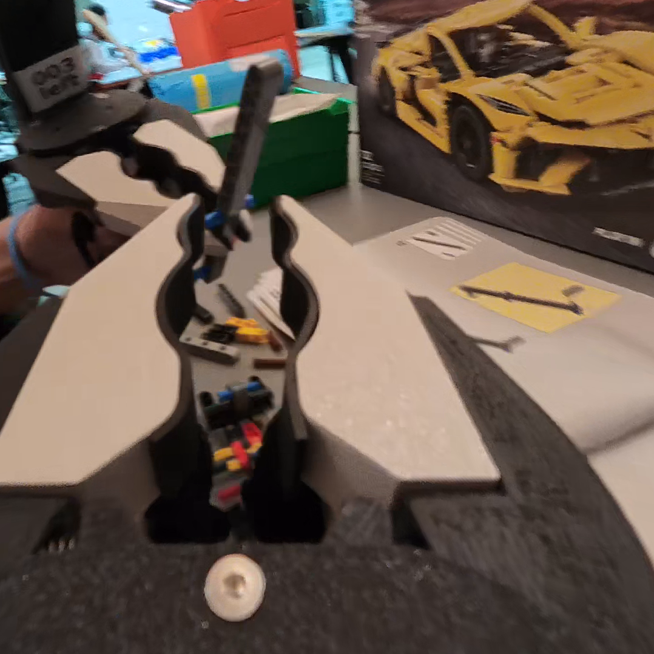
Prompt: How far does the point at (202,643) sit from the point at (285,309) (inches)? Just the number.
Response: 3

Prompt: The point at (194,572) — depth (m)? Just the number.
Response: 0.05

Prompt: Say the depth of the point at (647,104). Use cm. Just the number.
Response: 33

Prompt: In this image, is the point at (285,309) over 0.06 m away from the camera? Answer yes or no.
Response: yes

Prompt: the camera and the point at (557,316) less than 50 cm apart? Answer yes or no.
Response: yes

